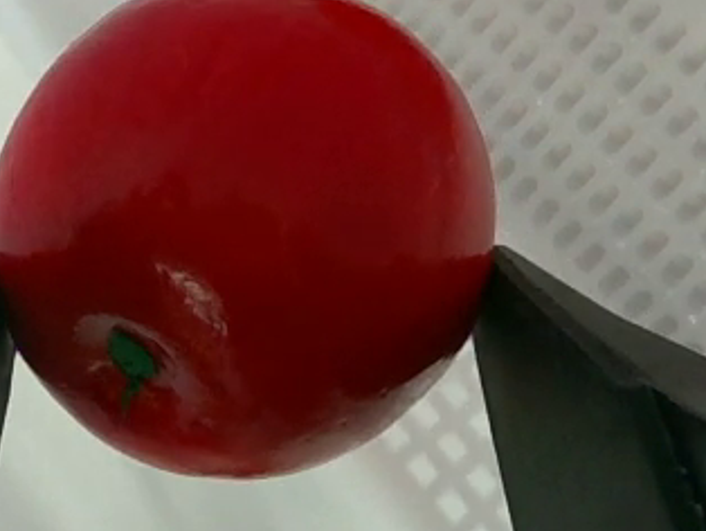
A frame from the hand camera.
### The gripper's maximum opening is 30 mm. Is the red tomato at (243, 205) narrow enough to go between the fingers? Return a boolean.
False

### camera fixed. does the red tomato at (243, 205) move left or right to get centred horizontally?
right

